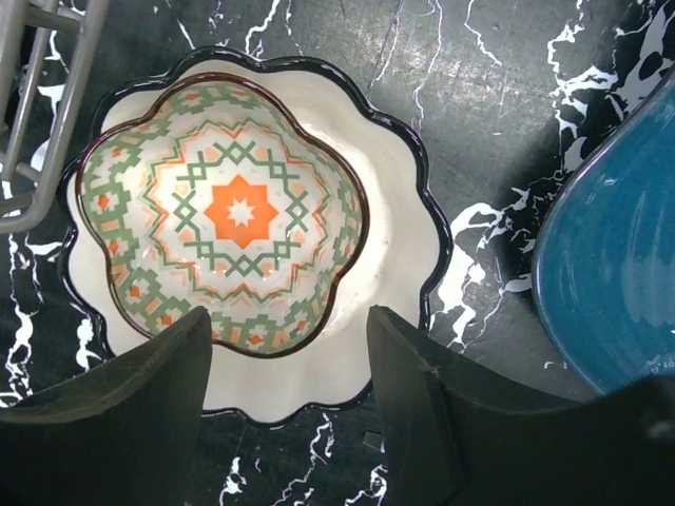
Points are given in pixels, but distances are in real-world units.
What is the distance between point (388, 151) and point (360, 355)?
0.246ft

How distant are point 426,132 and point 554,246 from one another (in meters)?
0.07

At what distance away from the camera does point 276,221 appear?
0.594 feet

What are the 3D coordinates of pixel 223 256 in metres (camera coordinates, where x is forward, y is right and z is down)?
(0.185, -0.047, 0.002)

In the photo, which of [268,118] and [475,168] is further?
[475,168]

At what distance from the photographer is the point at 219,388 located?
0.18m

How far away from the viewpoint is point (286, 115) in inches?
5.51

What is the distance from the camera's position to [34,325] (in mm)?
221

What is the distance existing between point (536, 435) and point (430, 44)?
0.16m

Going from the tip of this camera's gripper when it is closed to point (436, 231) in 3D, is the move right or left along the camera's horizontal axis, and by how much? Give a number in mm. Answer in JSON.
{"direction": "right", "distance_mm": 54}

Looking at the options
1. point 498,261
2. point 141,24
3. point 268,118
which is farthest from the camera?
point 498,261

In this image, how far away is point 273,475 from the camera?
246 millimetres

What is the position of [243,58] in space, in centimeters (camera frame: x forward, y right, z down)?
(14.0, -2.9, -6.0)

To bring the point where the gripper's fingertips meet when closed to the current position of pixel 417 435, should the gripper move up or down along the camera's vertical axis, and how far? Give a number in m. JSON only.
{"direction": "down", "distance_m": 0.017}

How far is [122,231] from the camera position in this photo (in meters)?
0.16

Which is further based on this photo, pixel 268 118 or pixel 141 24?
pixel 141 24

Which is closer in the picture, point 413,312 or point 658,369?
point 413,312

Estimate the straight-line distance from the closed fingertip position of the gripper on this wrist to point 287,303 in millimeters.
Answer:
30

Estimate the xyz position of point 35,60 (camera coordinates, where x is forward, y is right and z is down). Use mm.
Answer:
(174, -123, -78)

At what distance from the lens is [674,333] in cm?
19.7

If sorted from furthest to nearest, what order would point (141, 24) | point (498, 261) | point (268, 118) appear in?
point (498, 261) > point (141, 24) > point (268, 118)

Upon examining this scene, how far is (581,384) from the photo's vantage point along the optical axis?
22.4cm

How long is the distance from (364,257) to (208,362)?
0.201 feet

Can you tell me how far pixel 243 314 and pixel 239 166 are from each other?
58mm

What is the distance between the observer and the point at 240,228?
0.18 metres

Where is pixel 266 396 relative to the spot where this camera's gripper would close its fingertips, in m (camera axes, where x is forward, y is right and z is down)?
(0.030, -0.007, 0.038)

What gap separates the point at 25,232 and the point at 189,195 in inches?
3.75
